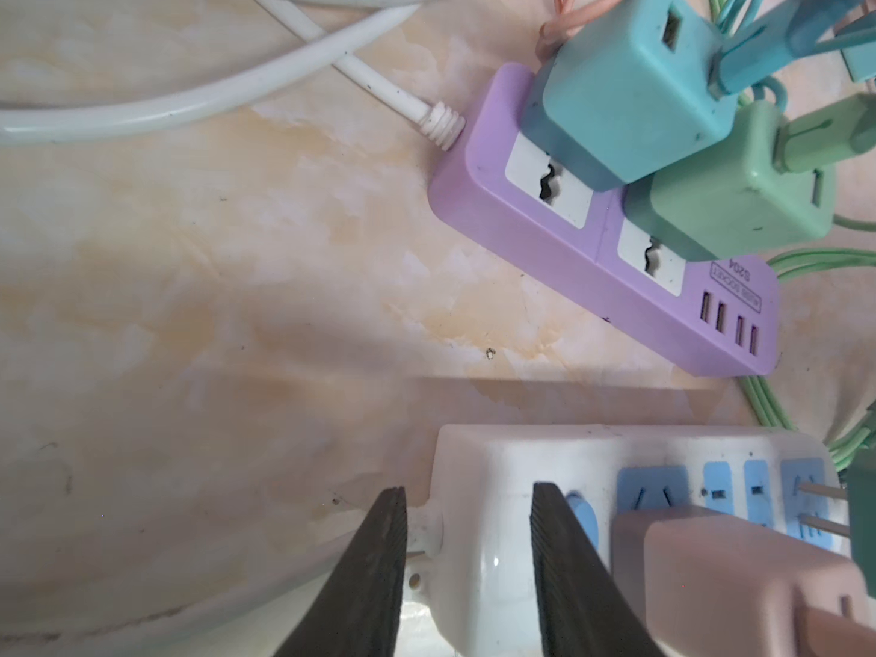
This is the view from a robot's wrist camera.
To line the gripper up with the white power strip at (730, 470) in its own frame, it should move 101 mm right and 41 mm down.
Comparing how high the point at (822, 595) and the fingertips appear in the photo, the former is lower.
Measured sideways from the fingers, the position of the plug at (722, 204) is 78 mm right.
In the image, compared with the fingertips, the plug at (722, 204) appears higher.
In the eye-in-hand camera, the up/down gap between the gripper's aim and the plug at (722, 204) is 52 mm up.
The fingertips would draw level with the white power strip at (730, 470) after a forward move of 44 mm.
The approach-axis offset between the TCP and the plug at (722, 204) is 56 mm.
